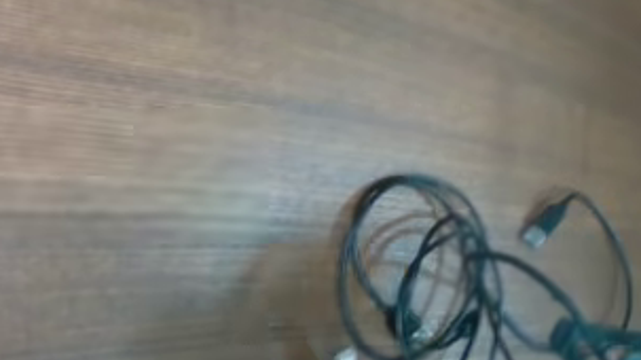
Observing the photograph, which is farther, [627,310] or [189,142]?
[627,310]

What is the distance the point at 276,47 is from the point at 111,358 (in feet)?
0.531

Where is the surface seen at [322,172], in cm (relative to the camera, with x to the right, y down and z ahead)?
(0.2, -0.3, 35.6)

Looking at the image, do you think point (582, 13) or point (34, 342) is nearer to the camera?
point (34, 342)

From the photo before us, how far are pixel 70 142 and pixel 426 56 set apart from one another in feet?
0.704

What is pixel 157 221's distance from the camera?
0.299 meters

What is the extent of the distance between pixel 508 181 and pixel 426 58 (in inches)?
4.13

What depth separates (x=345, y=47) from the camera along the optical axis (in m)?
0.372

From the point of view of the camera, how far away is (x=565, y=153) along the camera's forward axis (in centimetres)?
50.0

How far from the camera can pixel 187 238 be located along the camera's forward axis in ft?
1.007

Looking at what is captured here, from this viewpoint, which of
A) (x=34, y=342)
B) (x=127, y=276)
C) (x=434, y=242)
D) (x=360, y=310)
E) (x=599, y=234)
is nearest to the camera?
(x=34, y=342)

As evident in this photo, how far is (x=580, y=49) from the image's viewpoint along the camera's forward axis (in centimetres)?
52.3

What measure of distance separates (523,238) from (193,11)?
26.5 cm

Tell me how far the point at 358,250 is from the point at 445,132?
101mm

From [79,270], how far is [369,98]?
0.177 meters

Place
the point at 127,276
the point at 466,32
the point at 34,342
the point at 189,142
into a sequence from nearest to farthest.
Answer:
the point at 34,342 < the point at 127,276 < the point at 189,142 < the point at 466,32

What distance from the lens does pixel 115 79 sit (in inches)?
11.55

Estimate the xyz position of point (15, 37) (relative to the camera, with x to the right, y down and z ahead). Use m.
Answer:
(-0.111, -0.052, 0.272)

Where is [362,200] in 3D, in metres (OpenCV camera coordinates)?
(0.024, 0.011, 0.371)

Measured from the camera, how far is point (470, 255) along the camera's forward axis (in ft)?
1.389

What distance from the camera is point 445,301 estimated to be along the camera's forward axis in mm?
406

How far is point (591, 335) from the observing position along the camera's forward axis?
0.350 m

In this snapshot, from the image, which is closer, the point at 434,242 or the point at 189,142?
the point at 189,142
